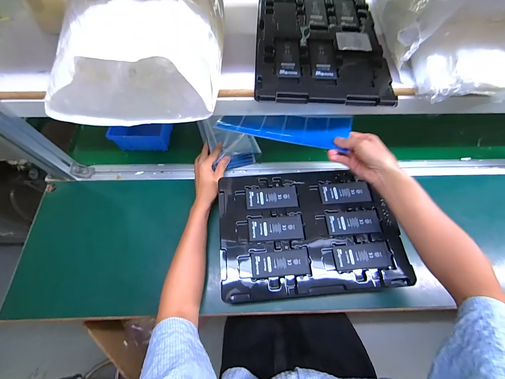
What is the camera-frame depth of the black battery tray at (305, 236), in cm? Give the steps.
Edge pixels: (219, 243), (400, 231)
Physical size across the line of sight ≈ 34.3 cm
Size in the image = sqrt((400 - 219)^2 + (243 - 231)^2) = 181 px
Focal length ≈ 230 px
Distance = focal length * physical size / size in the image = 230 * 34.3 / 181 = 43.6 cm
